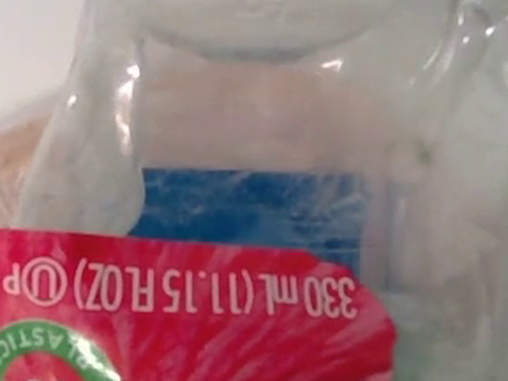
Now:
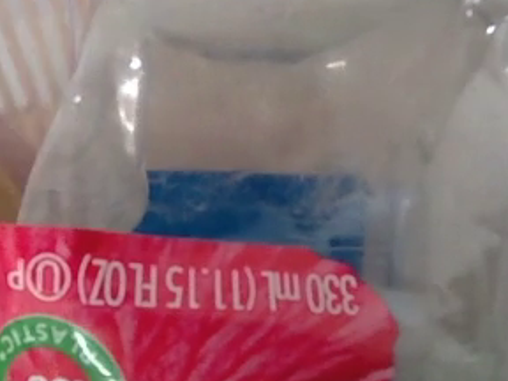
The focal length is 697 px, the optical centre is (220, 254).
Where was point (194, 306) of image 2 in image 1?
moved
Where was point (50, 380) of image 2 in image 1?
moved
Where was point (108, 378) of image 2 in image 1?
moved
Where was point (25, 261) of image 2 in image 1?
moved
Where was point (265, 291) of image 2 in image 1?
moved
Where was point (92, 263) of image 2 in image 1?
moved
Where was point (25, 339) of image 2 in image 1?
moved
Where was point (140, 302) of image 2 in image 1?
moved
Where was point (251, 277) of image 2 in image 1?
moved
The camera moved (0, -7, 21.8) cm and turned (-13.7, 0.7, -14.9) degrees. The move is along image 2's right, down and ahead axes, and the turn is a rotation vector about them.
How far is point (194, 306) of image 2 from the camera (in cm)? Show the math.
Match in image 1: it moved, so can't triangulate
Estimated depth ≈ 5.9 cm
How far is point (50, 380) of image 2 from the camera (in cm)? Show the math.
Match in image 1: it moved, so can't triangulate
Estimated depth ≈ 5.7 cm
